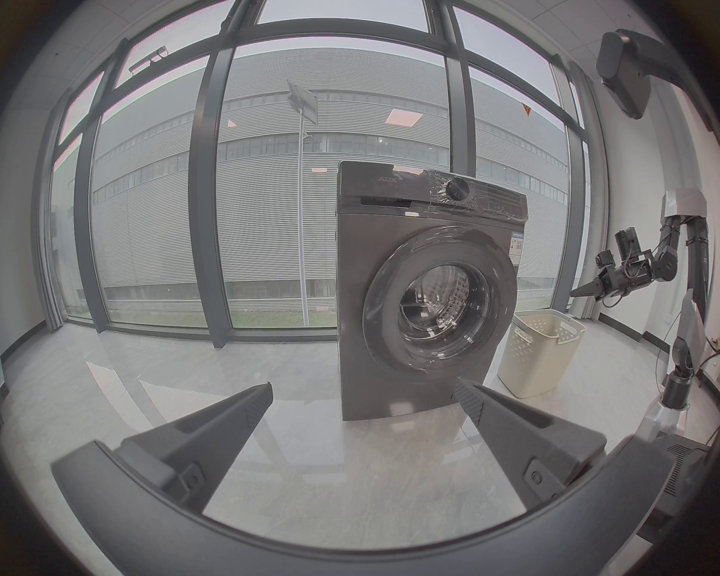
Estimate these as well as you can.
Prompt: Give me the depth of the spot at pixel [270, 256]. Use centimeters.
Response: about 105.2 centimeters

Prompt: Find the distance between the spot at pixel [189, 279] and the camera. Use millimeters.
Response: about 1007 millimeters

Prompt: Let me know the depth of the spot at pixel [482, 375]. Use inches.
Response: about 25.9 inches

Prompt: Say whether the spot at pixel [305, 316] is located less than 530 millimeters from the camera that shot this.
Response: no

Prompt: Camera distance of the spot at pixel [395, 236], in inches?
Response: about 17.5 inches

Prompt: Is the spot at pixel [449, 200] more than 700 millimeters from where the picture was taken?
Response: no

